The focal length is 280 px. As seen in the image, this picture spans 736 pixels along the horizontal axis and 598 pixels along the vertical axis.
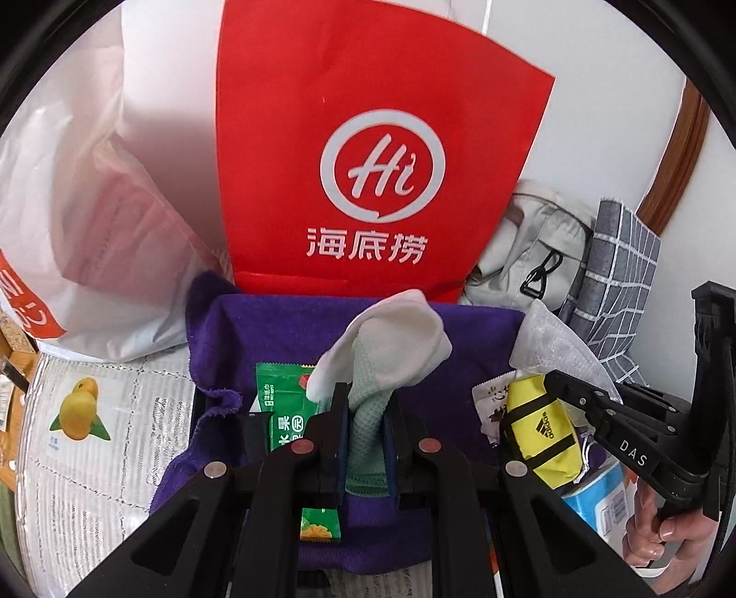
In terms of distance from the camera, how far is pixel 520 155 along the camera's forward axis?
16.5cm

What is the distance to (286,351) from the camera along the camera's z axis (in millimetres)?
236

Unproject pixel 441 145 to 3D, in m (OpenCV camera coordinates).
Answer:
(0.052, -0.115, 0.156)

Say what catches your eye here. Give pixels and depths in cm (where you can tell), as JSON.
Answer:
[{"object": "green packet", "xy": [285, 414], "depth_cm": 16.7}, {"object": "mat", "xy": [101, 459]}, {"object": "white plastic bag", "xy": [82, 215]}, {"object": "white wall", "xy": [597, 55]}, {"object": "red paper bag", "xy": [368, 152], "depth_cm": 15.8}]

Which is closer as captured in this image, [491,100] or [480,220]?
[491,100]

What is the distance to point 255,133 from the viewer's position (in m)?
0.14

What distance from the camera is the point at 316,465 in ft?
0.24

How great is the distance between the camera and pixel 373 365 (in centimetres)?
10.7

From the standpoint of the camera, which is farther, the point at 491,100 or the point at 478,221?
the point at 478,221

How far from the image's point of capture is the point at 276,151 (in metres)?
0.15

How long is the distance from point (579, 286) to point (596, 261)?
0.137 feet

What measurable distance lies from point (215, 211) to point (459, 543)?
33.7 centimetres

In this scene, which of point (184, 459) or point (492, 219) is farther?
point (492, 219)

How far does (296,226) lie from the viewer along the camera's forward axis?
196mm

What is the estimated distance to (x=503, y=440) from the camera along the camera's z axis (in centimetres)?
20.5

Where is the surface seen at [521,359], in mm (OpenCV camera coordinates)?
(125, 31, 197)

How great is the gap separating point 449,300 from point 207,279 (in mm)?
234

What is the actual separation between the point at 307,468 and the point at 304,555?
4.40 inches
